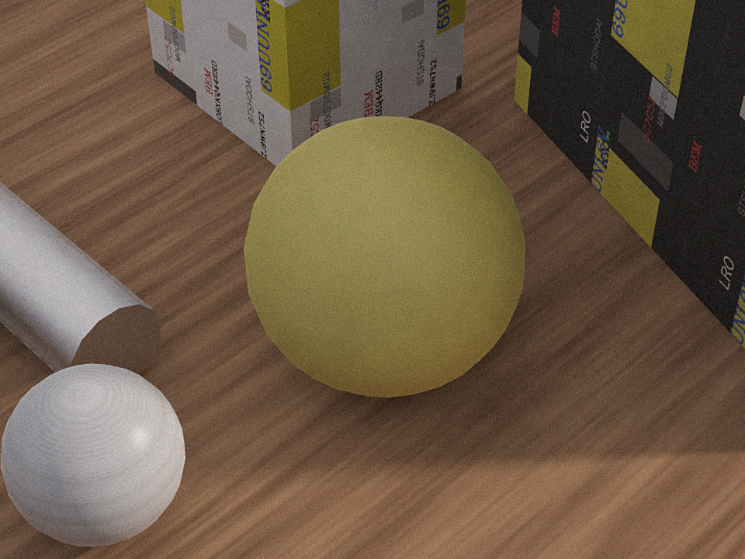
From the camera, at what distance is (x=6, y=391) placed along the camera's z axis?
356 mm

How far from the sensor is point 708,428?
13.67 inches

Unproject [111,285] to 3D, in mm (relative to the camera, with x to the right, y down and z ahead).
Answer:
(-63, 1, 348)

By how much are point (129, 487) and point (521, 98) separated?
0.193 meters

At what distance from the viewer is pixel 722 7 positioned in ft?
1.079

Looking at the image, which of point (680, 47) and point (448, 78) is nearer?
point (680, 47)

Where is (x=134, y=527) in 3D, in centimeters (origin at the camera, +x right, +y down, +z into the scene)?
(-5.1, 5.3, 30.8)

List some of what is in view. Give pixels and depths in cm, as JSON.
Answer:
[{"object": "ball", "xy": [385, 256], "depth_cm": 30.9}]

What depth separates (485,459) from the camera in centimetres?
34.1

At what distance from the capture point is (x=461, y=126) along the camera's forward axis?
432 mm

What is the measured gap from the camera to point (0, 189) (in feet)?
1.230

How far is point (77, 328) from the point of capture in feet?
1.109

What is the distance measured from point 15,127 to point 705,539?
23.7 centimetres

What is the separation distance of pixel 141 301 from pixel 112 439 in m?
0.058

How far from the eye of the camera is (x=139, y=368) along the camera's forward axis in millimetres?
357

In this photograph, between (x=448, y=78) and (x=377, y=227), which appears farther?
(x=448, y=78)

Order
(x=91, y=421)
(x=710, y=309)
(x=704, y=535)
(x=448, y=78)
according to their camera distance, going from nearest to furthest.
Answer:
(x=91, y=421), (x=704, y=535), (x=710, y=309), (x=448, y=78)

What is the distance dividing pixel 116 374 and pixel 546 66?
0.169 metres
